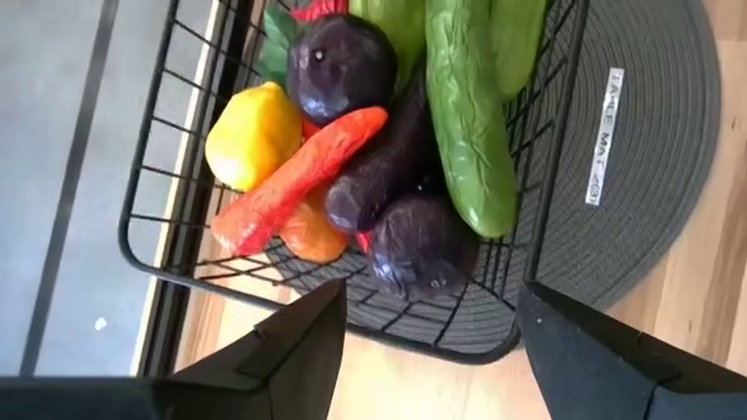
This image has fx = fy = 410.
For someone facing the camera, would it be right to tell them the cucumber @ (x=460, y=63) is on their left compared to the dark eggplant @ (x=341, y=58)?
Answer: yes
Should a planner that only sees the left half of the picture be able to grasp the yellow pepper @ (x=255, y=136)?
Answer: yes
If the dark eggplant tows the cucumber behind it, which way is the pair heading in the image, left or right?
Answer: left
